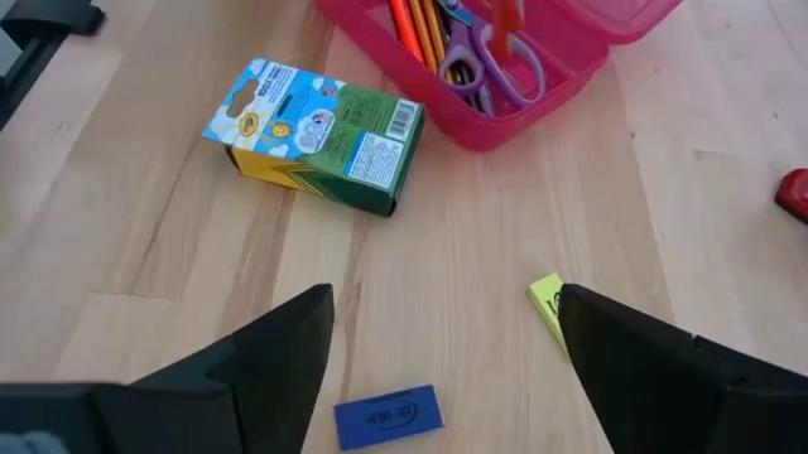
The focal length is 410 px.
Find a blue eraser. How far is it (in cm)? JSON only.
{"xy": [388, 414], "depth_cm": 19.5}
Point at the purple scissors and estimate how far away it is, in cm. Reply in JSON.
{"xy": [486, 63], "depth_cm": 29.5}
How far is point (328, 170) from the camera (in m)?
0.229
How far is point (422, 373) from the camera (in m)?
0.212
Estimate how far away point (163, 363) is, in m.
0.200
